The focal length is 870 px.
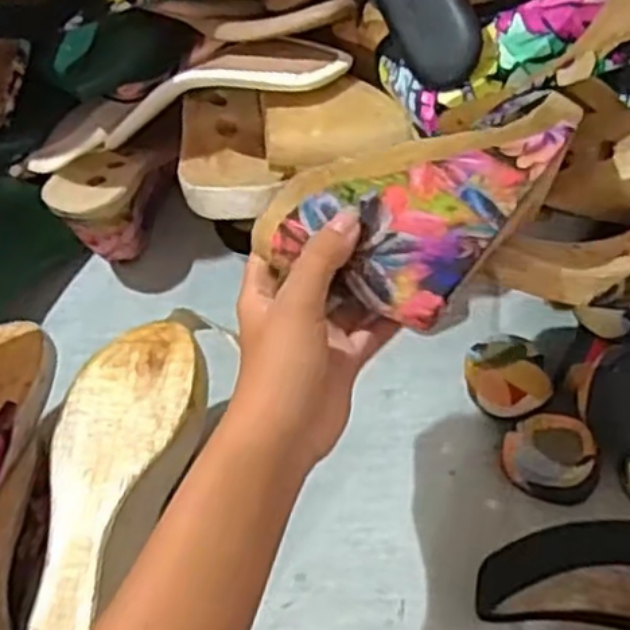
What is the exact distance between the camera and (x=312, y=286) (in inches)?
15.27

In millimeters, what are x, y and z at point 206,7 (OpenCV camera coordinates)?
(-78, -221, 610)

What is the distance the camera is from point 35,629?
1.536 ft

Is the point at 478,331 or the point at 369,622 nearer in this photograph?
the point at 369,622

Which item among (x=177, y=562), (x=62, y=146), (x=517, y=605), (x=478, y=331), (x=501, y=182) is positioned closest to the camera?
(x=177, y=562)

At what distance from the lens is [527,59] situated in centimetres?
48.1

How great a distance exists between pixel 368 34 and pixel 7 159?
0.303m

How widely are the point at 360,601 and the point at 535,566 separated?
4.66 inches

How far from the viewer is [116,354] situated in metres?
0.542

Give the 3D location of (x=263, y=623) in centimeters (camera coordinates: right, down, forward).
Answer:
(-3.0, 18.9, 56.0)

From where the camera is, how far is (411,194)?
42.2 centimetres

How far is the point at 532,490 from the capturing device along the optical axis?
1.799 ft

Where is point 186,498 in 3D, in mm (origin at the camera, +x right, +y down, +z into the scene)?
(-53, 75, 376)

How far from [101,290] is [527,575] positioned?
0.388 metres

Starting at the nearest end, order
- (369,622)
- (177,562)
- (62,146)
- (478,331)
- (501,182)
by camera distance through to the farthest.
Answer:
(177,562) → (501,182) → (369,622) → (478,331) → (62,146)

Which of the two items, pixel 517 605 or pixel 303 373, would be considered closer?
pixel 303 373

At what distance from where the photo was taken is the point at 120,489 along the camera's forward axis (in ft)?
1.637

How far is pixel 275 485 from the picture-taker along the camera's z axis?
0.380m

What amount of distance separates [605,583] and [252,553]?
0.231m

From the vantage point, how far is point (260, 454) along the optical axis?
376 millimetres

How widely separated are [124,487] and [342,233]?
204mm

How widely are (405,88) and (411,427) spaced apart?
0.234 meters

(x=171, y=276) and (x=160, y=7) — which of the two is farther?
(x=171, y=276)
